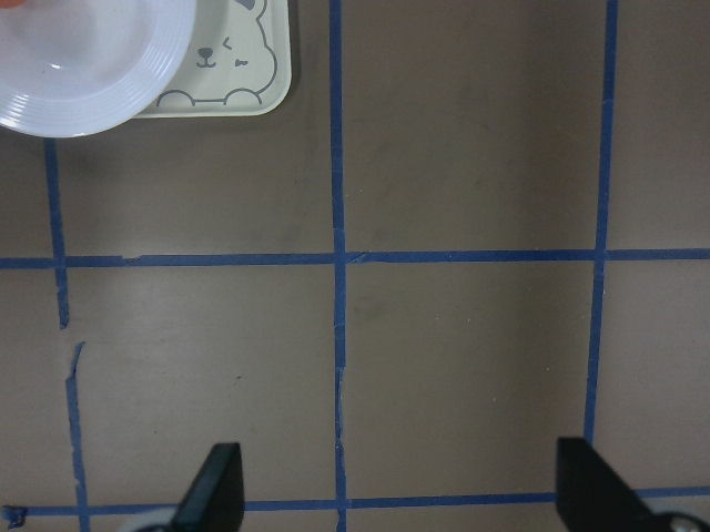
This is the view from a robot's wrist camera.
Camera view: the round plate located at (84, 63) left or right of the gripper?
left
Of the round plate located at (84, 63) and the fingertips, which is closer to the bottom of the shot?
the fingertips
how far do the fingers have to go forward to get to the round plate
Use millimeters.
285 mm
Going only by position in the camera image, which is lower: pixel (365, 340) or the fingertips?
the fingertips
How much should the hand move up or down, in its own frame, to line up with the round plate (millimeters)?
201 mm up
